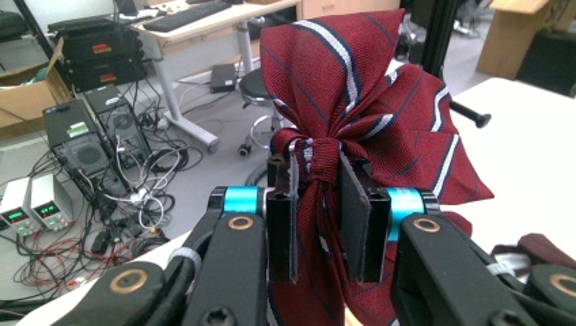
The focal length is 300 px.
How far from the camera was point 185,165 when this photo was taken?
1.530 metres

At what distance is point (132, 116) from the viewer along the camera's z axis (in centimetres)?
140.5

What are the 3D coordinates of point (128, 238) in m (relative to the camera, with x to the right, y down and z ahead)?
(-0.642, 0.303, 1.178)

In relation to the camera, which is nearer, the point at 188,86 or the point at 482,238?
the point at 482,238

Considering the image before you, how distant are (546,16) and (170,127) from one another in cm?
234.0

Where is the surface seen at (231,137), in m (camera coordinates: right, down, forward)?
(-0.325, -0.145, 1.694)

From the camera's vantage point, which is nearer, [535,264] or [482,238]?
[535,264]

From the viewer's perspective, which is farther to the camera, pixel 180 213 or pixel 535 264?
pixel 180 213

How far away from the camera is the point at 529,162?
45.0 centimetres

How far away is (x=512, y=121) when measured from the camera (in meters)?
0.536

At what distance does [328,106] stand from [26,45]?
277.7 cm

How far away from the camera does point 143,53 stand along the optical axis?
2306mm

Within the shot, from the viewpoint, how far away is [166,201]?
4.348 ft

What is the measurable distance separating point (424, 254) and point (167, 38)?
49.50 inches

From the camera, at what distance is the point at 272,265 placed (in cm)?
8.3

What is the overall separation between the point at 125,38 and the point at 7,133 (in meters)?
0.986

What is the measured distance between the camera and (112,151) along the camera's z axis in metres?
1.292

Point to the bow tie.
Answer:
(340, 75)
